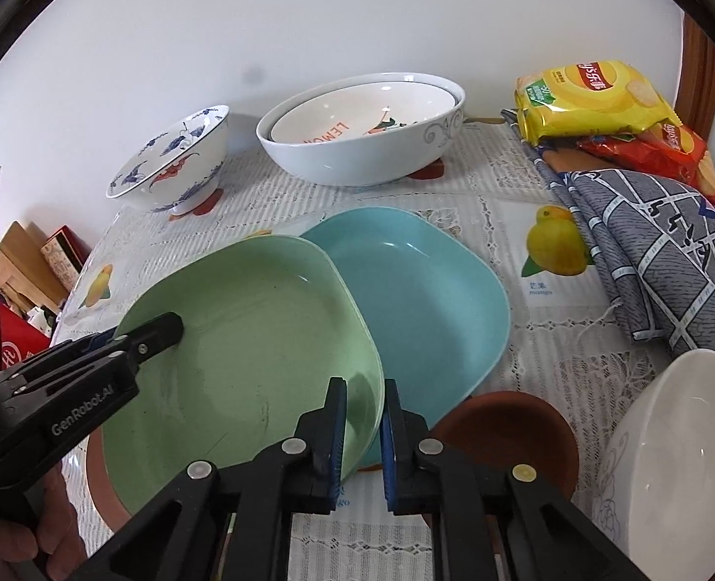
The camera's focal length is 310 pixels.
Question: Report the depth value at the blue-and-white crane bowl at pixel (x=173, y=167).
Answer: Close to 240 mm.

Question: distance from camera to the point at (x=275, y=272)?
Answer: Around 163 mm.

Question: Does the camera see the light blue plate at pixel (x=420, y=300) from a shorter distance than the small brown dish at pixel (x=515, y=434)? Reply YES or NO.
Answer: NO

